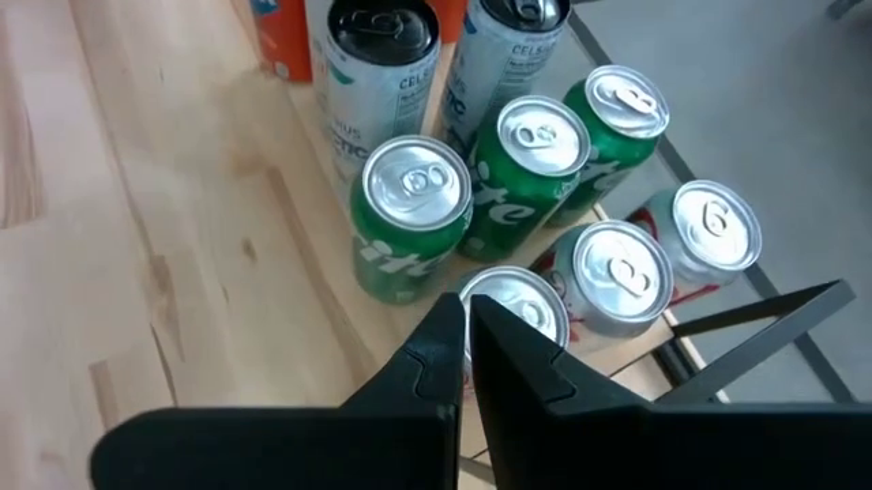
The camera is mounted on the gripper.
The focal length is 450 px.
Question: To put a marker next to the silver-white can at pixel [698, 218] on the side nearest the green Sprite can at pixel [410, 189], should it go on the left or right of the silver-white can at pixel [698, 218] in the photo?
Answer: Left.

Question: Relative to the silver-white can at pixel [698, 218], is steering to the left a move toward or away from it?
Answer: Away from.

